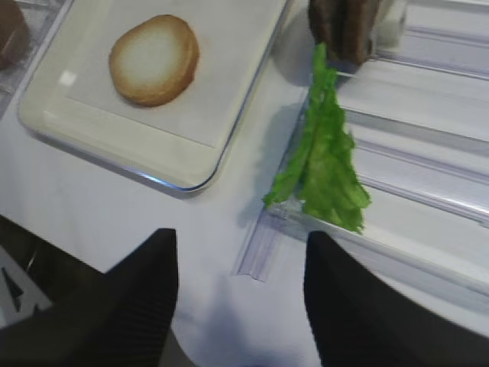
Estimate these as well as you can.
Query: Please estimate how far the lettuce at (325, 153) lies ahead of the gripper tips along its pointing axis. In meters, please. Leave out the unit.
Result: 0.116
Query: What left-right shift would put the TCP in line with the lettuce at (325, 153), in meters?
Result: 0.050 right
